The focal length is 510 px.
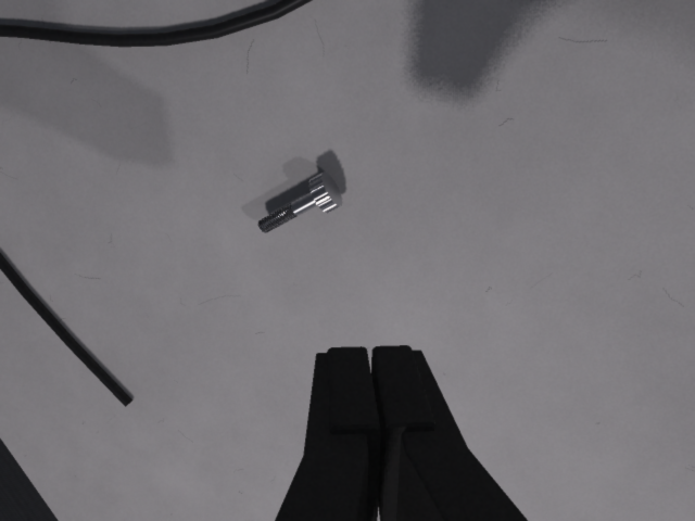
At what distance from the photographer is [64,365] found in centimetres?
26.7

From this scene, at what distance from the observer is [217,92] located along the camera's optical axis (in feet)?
0.644

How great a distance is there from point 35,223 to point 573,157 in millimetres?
235

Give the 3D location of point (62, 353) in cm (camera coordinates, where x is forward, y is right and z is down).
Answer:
(26.4, -14.8, 4.8)

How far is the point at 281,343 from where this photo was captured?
22.8cm

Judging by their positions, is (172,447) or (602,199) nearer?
(602,199)

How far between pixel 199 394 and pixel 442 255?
0.140 m

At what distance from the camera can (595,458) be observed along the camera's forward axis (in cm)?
20.8

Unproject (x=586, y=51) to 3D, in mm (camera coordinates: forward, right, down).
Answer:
(161, 76, -66)

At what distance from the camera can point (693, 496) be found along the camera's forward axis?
203 millimetres

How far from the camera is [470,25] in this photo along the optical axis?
167mm

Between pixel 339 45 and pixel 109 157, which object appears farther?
pixel 109 157

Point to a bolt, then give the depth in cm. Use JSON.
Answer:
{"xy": [318, 195], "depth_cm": 18.5}

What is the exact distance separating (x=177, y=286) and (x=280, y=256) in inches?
2.14

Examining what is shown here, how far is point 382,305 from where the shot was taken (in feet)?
0.686

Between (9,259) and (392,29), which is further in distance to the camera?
(9,259)

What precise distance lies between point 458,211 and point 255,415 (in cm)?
13.9

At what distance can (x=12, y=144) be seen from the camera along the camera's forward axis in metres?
0.228
